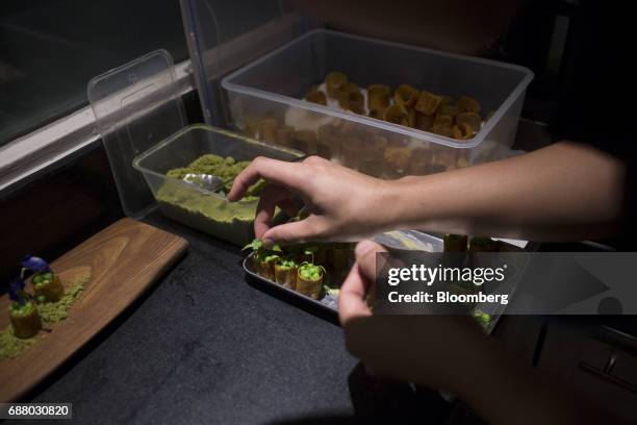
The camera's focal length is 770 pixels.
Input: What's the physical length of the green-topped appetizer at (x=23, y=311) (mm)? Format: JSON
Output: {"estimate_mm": 51}
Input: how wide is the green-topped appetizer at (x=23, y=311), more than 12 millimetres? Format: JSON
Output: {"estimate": true}
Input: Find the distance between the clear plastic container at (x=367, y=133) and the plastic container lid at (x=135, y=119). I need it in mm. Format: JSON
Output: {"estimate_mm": 246}
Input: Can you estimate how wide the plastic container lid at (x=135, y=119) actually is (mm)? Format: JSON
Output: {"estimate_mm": 98}
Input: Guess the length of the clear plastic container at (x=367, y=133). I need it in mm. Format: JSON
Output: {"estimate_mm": 332}
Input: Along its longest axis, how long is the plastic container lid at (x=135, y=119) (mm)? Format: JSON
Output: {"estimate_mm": 171}
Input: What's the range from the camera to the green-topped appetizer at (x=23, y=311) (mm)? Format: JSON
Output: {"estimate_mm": 664}
